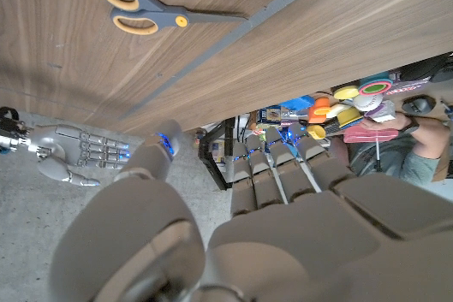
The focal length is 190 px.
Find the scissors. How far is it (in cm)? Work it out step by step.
Position in the image: (145, 9)
Edges: (110, 14), (231, 14)
Size in pixels = 231 − 110 = 121 px
Real size ≈ 17.2 cm
Distance = focal length × real size / size in pixels = 190 × 17.2 / 121 = 27.0 cm
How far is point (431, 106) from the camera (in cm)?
64.4
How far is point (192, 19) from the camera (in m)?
0.27
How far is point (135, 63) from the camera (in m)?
0.40
